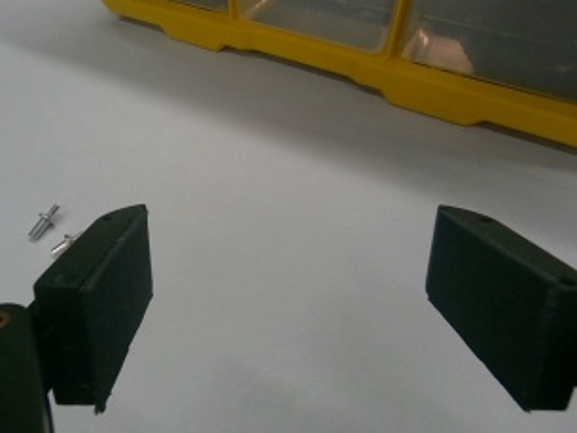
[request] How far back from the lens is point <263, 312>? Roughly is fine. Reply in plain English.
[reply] The depth of point <263, 312> is 18 centimeters.
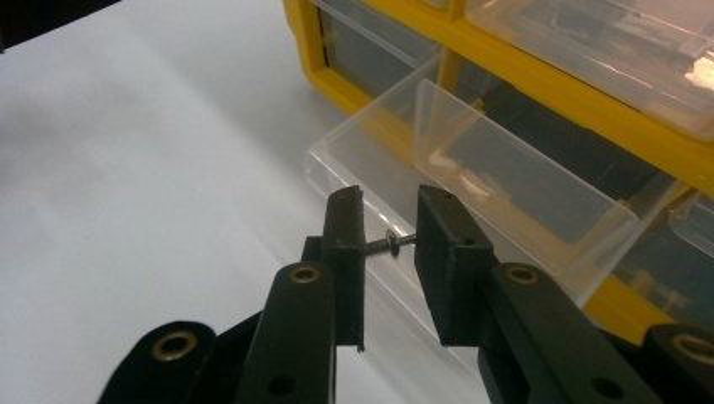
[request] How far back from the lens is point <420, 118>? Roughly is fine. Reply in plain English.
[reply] The depth of point <420, 118> is 21 centimeters.
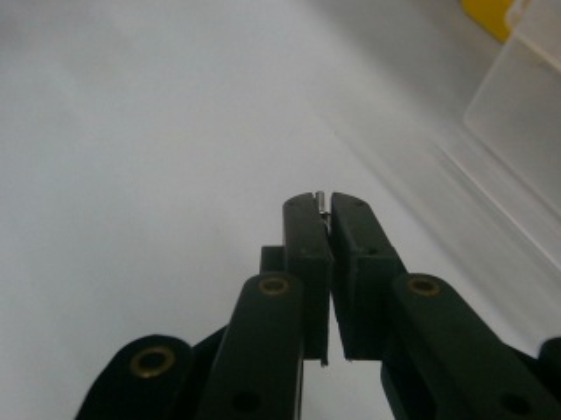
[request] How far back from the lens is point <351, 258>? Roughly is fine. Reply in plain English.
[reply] The depth of point <351, 258> is 8 centimeters.
